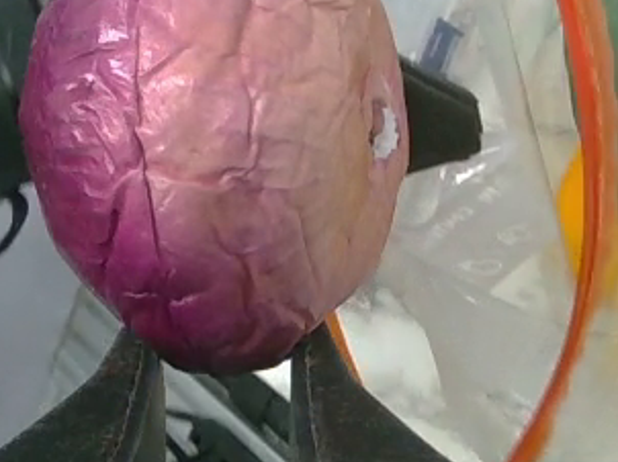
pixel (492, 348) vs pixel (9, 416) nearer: Pixel (492, 348).
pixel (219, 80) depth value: 10.2 centimetres.
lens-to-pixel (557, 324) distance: 39.4 centimetres.
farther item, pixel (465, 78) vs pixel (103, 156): Pixel (465, 78).
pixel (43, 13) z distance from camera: 11.5 centimetres.
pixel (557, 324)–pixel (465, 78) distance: 14.6 centimetres.
